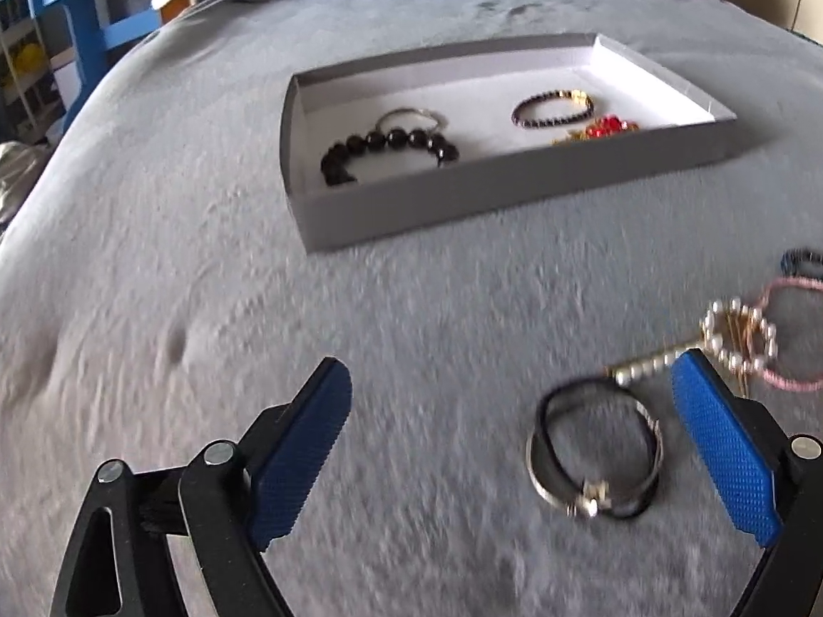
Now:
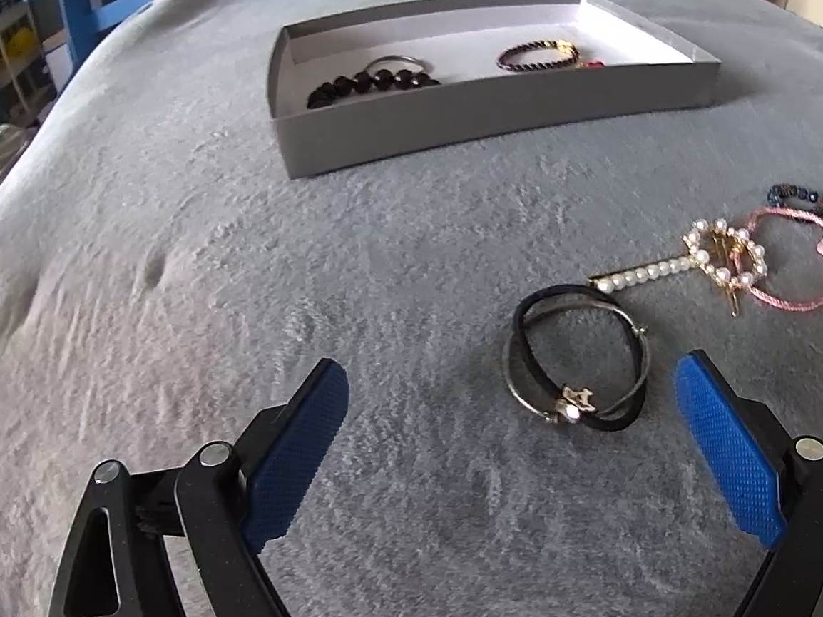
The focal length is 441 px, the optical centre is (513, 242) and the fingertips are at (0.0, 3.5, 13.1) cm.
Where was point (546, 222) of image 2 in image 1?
[565, 307]
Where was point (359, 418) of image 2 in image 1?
[393, 511]
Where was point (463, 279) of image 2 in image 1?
[486, 371]
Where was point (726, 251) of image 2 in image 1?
[739, 332]
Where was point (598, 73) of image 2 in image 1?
[615, 141]
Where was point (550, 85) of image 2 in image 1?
[567, 157]
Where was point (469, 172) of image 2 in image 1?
[488, 251]
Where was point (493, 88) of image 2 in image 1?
[510, 164]
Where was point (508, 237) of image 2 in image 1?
[528, 325]
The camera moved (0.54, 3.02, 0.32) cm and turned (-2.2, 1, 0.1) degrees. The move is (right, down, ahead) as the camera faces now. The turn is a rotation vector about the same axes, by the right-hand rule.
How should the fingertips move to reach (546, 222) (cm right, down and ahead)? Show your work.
Same point in image 1: (565, 307)
Lens distortion: small
With the camera's turn undone = (565, 307) rotated by (2.2, -1, -0.1) degrees = (557, 290)
Parallax in y = 290 − 222 = 68 px
Pixels from centre = 290 − 242 = 48 px
Depth = (focal length × move down − pixels from centre × move ahead) ÷ parallax = (441 × 3.02 − 48 × 0.32) ÷ 68 = (1331.82 − 15.36) ÷ 68 = 1316.46 ÷ 68 = 19.4 cm
Right of the camera = (x − centre x) × depth ÷ focal length = (546 − 513) × 19.4 ÷ 441 = 1.5 cm
Down from the camera = (y − centre y) × depth ÷ focal length = (222 − 242) × 19.4 ÷ 441 = -0.9 cm
Offset = (right, down, depth) − fingertips = (1.5, -0.9, 19.4) − (0.0, 3.5, 13.1) = (1.5, -4.4, 6.3) cm
Would the fingertips close on that exact spot? no
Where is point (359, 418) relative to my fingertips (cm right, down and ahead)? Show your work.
Same point in image 1: (393, 511)
Lens distortion: too large to triangulate
Depth by eye ≈ 12.2 cm
Right of the camera ≈ -4.7 cm
Down from the camera ≈ 5.4 cm
Offset = (right, down, depth) − fingertips = (-4.7, 5.4, 12.2) − (0.0, 3.5, 13.1) = (-4.7, 1.9, -0.9) cm
Would the fingertips close on that exact spot? maybe
